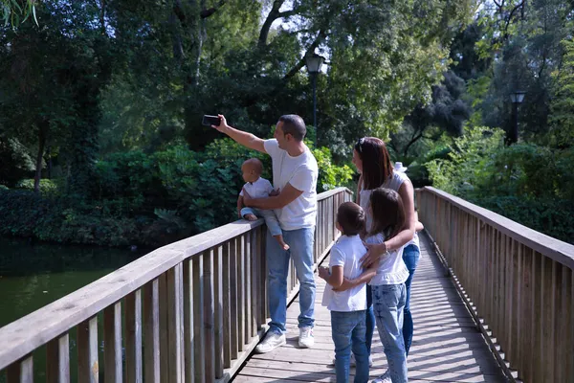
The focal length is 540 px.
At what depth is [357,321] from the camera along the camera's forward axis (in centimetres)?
313

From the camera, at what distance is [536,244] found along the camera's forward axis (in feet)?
9.52

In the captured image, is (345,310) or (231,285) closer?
(345,310)

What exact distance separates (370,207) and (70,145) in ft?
58.5

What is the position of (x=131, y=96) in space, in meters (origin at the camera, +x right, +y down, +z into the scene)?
(-8.04, -4.92, 27.94)

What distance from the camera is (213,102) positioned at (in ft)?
66.1

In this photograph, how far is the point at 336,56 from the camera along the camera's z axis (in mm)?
18281

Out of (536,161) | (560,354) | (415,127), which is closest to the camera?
(560,354)

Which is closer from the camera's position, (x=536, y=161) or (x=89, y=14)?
(x=536, y=161)

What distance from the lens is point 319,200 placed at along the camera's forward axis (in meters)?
7.30

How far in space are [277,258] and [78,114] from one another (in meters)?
16.8

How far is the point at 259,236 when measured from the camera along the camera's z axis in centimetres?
430

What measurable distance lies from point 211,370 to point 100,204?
15.9 m

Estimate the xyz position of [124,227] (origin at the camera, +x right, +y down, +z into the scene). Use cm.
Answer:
(-496, 110, 1653)

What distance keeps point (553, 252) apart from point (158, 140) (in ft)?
83.1

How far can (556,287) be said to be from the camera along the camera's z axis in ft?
8.95

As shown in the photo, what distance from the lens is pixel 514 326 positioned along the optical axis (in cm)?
357

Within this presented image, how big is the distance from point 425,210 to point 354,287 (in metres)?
10.1

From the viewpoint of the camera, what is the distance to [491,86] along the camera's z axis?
2892cm

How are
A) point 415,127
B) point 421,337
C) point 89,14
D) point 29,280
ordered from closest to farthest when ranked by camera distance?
1. point 421,337
2. point 29,280
3. point 89,14
4. point 415,127

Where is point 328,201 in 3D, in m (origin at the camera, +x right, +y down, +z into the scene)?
(0.64, 0.16, 8.37)

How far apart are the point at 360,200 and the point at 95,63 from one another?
16230 millimetres

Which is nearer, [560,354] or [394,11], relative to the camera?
[560,354]
